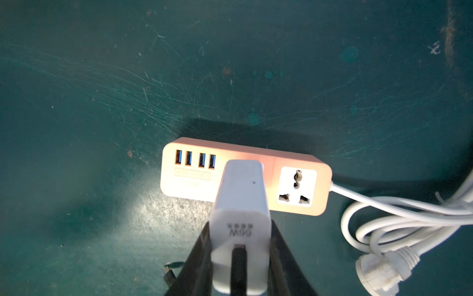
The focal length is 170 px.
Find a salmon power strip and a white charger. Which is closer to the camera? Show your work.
Salmon power strip: pixel (194, 176), depth ≈ 15.7 cm
White charger: pixel (240, 205), depth ≈ 7.5 cm
Depths: 7.5 < 15.7
Closer: white charger
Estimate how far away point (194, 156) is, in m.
0.156
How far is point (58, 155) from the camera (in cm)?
18.5
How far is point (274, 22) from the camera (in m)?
0.172
